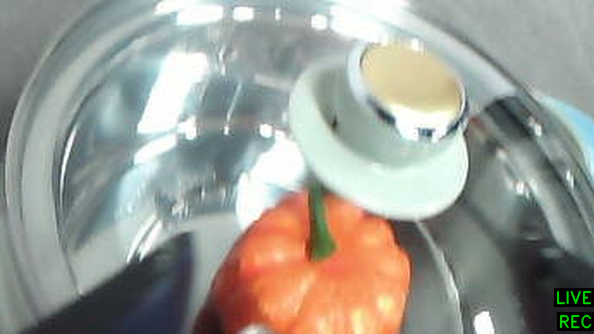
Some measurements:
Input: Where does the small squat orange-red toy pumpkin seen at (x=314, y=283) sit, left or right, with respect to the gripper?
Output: left
